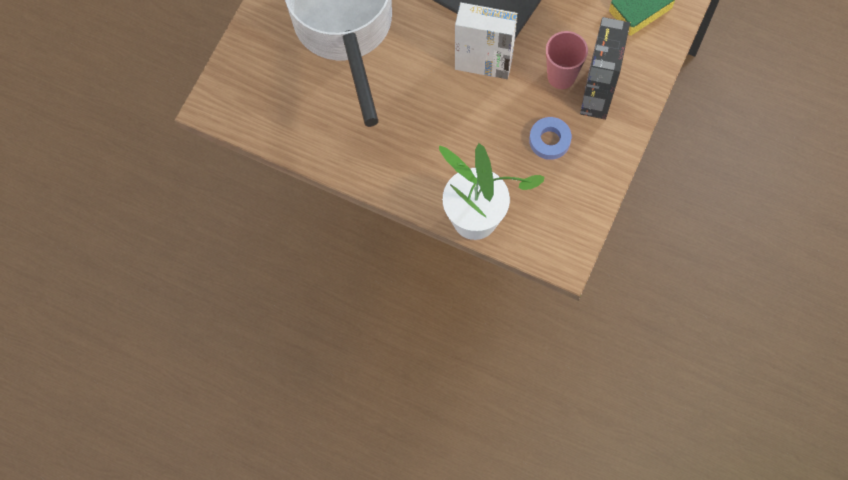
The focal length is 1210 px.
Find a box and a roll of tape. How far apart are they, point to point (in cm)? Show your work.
Box: at (484, 40), depth ~ 185.2 cm
Roll of tape: at (552, 127), depth ~ 191.8 cm
Difference across the image ~ 16.9 cm
Depth difference = 191.8 - 185.2 = 6.6 cm
Total distance = sqrt(difference across the image**2 + depth difference**2) = sqrt(16.9**2 + 6.6**2) = 18.1 cm
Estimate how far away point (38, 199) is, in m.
2.847
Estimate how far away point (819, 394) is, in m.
2.667
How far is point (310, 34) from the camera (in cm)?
191.5
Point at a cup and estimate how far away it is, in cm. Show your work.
Location: (565, 55)
Edges: (567, 31), (567, 88)
Size in pixels = 88 - 31 = 57 px
True size ~ 9.2 cm
Depth = focal length * true size / size in pixels = 1210 * 9.2 / 57 = 195.3 cm
